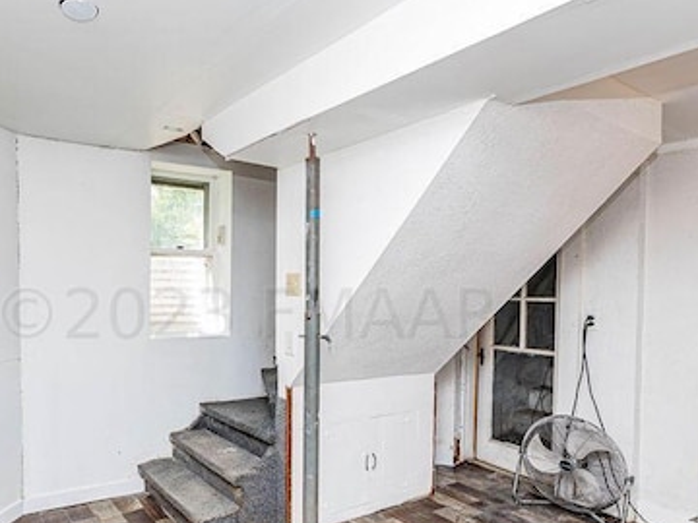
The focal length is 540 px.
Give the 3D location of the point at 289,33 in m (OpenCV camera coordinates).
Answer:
(-0.23, -0.81, 2.03)

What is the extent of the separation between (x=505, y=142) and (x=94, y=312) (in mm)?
2475

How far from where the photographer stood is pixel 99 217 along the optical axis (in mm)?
3234

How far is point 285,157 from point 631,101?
1.57m

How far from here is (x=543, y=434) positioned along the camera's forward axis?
12.1 feet

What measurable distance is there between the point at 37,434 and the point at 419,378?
243 centimetres

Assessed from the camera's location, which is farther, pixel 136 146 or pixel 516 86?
pixel 136 146

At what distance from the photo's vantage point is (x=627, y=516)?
11.2ft

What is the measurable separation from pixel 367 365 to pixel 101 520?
1.81 m

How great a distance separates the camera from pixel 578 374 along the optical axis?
12.4ft

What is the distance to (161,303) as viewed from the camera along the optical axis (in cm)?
358

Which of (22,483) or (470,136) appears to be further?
(22,483)

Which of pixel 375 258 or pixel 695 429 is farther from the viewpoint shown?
pixel 695 429

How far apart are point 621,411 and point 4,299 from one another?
3.72 meters

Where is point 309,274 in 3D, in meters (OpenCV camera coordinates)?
(-0.19, 0.06, 2.39)

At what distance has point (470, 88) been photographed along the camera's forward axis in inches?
81.1

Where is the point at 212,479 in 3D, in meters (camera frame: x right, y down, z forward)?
(-0.82, 1.31, 3.05)

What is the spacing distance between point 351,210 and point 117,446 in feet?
7.09

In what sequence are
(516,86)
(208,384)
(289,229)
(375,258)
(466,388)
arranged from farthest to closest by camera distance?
(466,388)
(208,384)
(289,229)
(375,258)
(516,86)

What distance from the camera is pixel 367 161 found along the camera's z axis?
265cm

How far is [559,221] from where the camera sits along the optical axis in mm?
3058

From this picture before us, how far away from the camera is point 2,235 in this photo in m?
2.77

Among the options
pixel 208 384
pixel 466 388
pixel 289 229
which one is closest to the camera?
pixel 289 229
